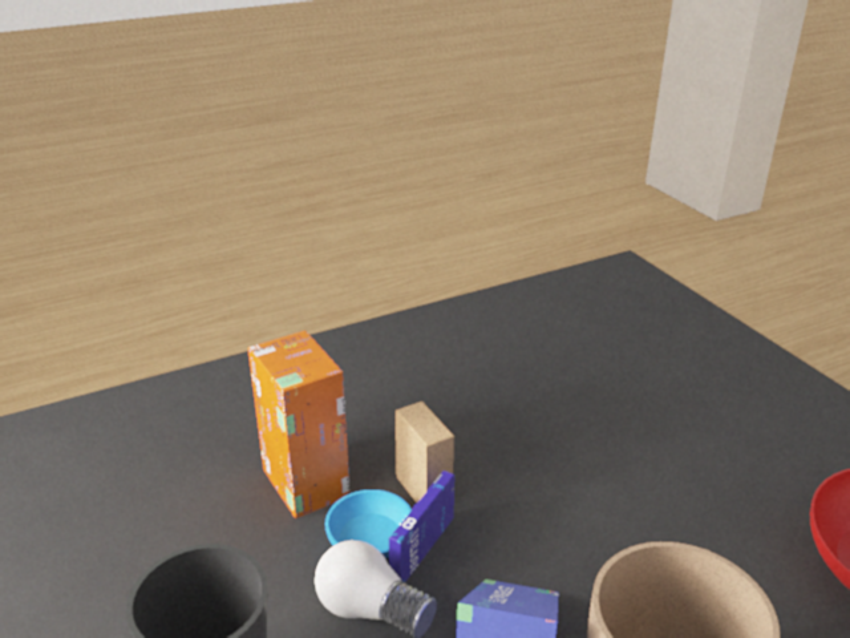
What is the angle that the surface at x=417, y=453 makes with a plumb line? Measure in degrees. 0 deg
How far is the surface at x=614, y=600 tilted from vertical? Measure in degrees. 2 deg
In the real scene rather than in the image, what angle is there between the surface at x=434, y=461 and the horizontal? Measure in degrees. 90 deg
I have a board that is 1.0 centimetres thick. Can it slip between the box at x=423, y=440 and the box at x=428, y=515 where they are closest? no
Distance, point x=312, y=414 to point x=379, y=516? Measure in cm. 9.7 centimetres
